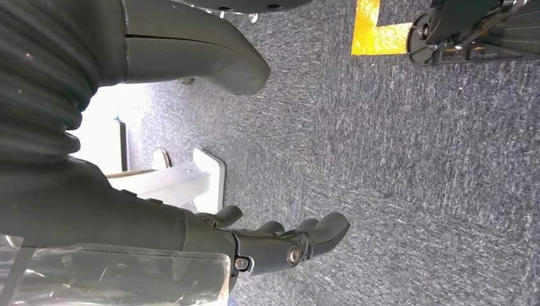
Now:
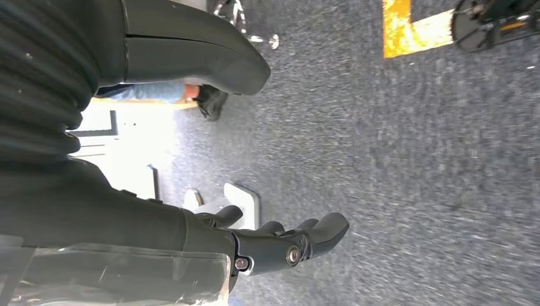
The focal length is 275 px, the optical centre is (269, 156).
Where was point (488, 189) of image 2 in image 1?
[414, 183]
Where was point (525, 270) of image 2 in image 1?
[427, 249]
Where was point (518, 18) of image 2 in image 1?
[456, 47]
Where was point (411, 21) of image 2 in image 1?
[378, 24]
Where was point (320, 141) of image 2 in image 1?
[286, 121]
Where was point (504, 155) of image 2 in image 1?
[430, 158]
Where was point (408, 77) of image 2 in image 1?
[368, 76]
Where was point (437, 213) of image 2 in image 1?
[373, 199]
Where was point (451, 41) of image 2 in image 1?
[406, 52]
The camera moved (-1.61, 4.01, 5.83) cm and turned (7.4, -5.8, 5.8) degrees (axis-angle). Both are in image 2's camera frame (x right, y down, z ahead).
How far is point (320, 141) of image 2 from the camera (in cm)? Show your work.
Match in image 1: (286, 121)
Lens distortion: small
Without the rotation = (286, 121) rotated by (-7.4, 5.8, -5.8) degrees = (312, 154)
Disparity in y = 154 − 141 = 13 px
Pixels from centre = 154 − 156 = -2 px
Depth = (focal length × move down − pixels from centre × move ahead) / disparity = (275 × 4.01 − (-2) × 5.83) / 13 = (1102.75 − (-11.66)) / 13 = 1114.41 / 13 = 85.7 cm
